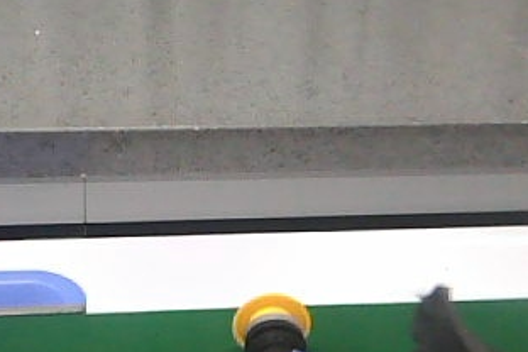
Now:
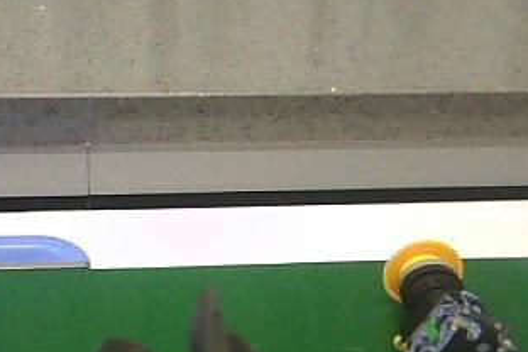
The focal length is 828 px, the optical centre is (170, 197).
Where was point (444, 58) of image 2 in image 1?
[438, 85]
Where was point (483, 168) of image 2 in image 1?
[476, 195]
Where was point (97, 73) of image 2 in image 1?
[93, 104]
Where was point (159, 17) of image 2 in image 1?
[155, 41]
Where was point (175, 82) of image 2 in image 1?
[170, 112]
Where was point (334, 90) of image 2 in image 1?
[328, 122]
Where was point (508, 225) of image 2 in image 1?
[501, 254]
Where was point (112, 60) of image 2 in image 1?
[108, 88]
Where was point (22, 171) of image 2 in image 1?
[19, 202]
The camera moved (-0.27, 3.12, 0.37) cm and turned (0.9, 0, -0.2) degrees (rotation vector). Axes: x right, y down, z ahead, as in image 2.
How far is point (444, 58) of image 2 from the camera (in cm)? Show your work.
In image 1: (438, 85)
Lens distortion: small
Without the rotation = (438, 85) rotated by (-0.9, 0, 0.2) degrees = (438, 99)
Parallax in y = 99 - 58 = 41 px
Pixels from centre = 99 - 197 = -98 px
Depth = (focal length × move down - pixels from centre × move ahead) / parallax = (828 × 3.12 - (-98) × 0.37) / 41 = (2583.36 - (-36.26)) / 41 = 2619.62 / 41 = 63.9 cm
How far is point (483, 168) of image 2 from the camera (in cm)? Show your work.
In image 1: (476, 195)
Lens distortion: small
Without the rotation = (476, 195) rotated by (-0.9, 0, 0.2) degrees = (476, 209)
Parallax in y = 209 - 168 = 41 px
Pixels from centre = 209 - 197 = 12 px
Depth = (focal length × move down - pixels from centre × move ahead) / parallax = (828 × 3.12 - 12 × 0.37) / 41 = (2583.36 - 4.44) / 41 = 2578.92 / 41 = 62.9 cm
